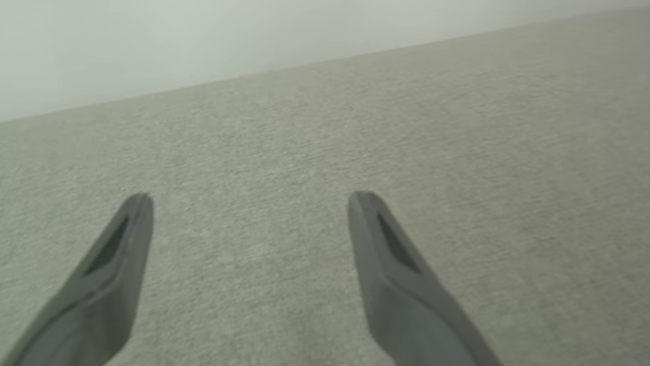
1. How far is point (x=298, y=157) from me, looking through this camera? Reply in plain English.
It's 25.3 centimeters away.
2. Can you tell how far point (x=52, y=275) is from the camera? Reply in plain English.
About 18.8 centimeters.
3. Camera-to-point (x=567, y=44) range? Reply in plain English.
Roughly 36.8 centimeters.
